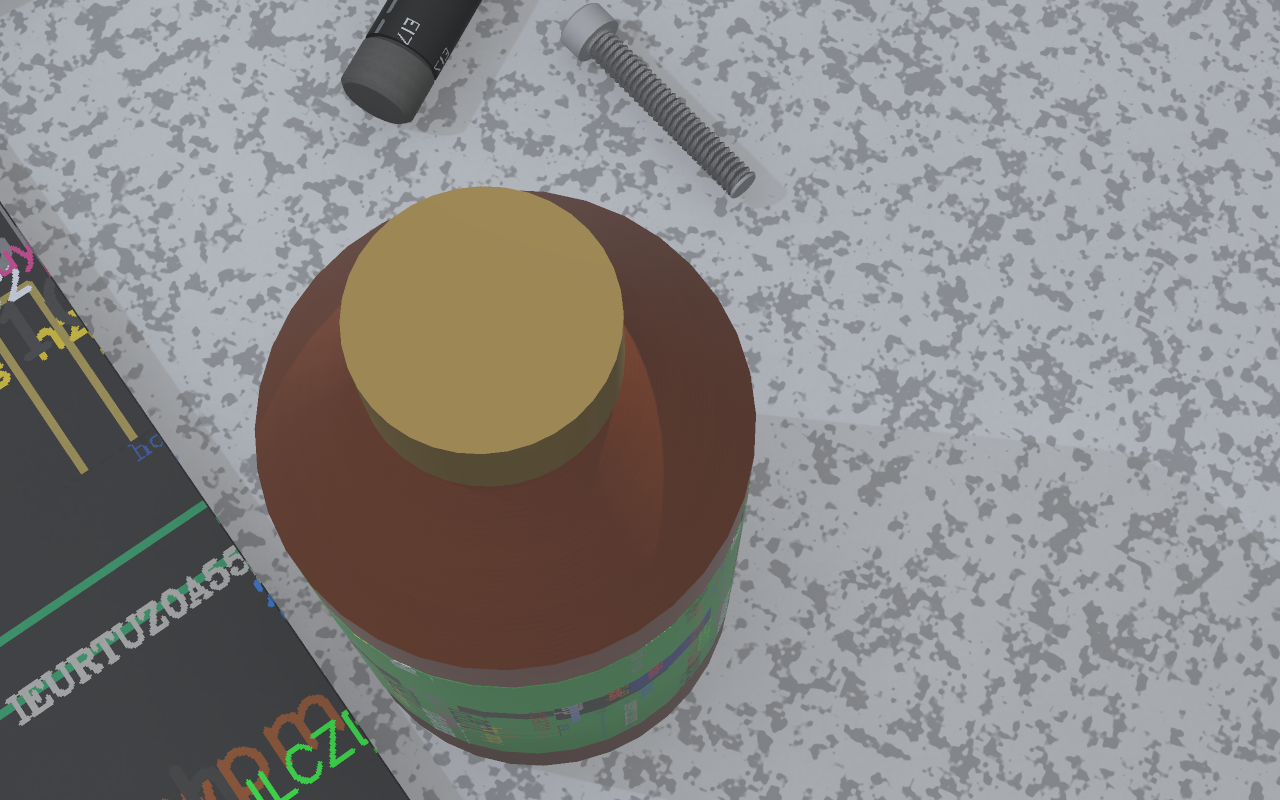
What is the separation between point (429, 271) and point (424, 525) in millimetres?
31

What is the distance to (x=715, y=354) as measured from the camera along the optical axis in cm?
25.3

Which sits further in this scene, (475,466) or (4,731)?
(4,731)

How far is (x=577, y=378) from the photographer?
21.9 centimetres

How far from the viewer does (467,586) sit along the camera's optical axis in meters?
0.240

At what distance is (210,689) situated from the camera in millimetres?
322

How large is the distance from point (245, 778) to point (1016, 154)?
0.166 metres

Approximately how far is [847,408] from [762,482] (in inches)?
0.76

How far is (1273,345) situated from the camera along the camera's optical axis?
351 millimetres

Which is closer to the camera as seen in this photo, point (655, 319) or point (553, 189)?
point (655, 319)

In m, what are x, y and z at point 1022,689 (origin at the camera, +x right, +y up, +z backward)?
(0.061, -0.046, -0.334)

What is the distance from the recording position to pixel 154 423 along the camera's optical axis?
34.8 cm

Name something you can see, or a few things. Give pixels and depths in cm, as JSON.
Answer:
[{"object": "bolt", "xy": [653, 96], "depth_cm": 35.8}]

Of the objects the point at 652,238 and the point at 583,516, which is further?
the point at 652,238

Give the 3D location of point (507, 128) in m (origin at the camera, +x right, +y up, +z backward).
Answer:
(-0.023, 0.047, -0.363)

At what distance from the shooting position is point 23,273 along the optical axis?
1.125 feet

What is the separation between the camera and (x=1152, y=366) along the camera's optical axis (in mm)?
350

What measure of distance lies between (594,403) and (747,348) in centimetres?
13.4
